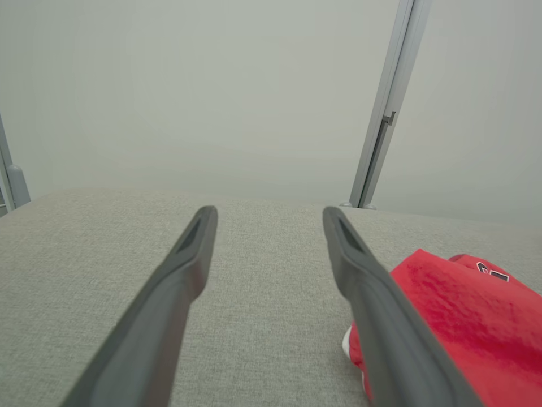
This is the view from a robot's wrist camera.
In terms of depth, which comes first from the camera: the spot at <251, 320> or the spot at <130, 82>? the spot at <251, 320>
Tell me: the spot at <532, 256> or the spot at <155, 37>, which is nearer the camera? the spot at <532, 256>
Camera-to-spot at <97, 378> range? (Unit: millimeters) 53 mm
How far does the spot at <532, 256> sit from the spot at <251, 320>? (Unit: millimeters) 428 mm
